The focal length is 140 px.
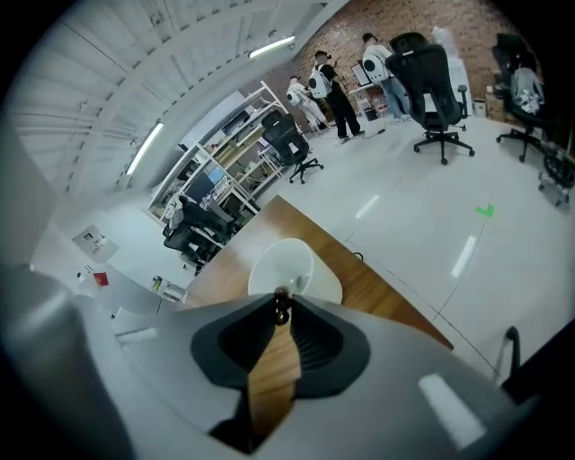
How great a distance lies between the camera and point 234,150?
232.2cm

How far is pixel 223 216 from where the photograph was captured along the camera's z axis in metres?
1.73

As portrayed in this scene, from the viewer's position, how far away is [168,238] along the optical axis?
1631 millimetres

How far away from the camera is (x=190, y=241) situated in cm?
190.5

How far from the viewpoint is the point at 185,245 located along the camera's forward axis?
1.89 m
